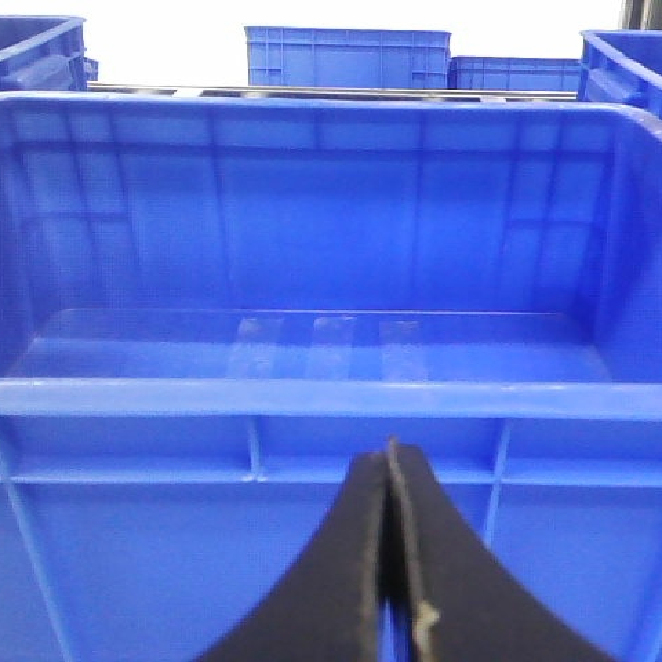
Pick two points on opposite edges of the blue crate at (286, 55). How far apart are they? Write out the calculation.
Real size ≈ 33.9 cm
Edges: (249, 55), (449, 61)
Size in pixels = √((449 − 249)² + (61 − 55)²) = 200 px
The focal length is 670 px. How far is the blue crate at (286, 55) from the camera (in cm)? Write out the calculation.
Distance = focal length × real size / size in pixels = 670 × 33.9 / 200 = 113.6 cm
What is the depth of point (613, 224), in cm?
44.4
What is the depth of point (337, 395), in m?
0.172
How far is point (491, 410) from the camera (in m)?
0.170
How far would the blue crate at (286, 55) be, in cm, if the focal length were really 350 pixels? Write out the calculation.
Distance = focal length × real size / size in pixels = 350 × 33.9 / 200 = 59.3 cm
